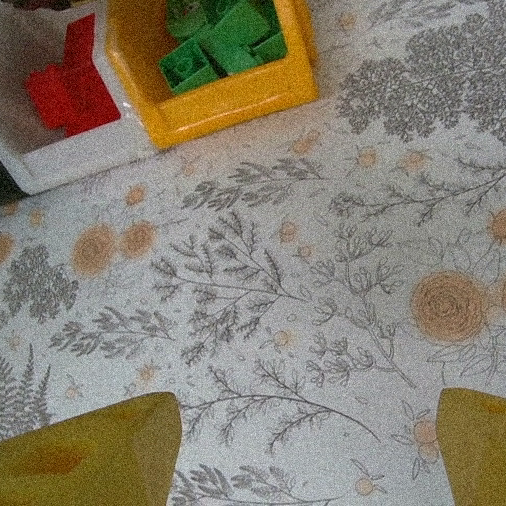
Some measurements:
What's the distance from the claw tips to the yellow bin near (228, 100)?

22.3 cm.

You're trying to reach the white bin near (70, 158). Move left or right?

Left.

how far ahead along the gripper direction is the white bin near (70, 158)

23.0 cm.

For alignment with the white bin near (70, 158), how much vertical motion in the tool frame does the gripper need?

0.8 cm up.

